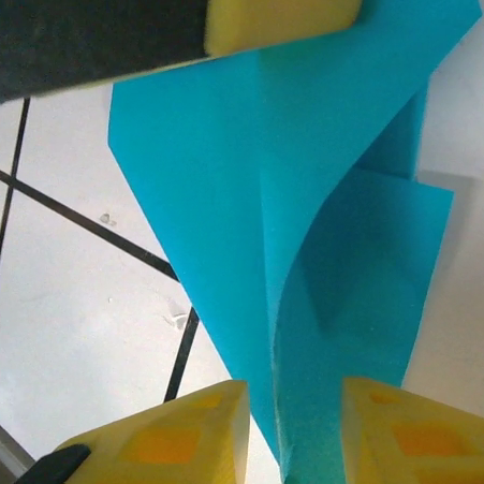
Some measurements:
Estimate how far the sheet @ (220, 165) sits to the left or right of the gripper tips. Left 20 millimeters.
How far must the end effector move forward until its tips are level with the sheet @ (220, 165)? 45 millimeters.
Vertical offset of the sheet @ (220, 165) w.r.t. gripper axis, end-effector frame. Up 40 millimeters.
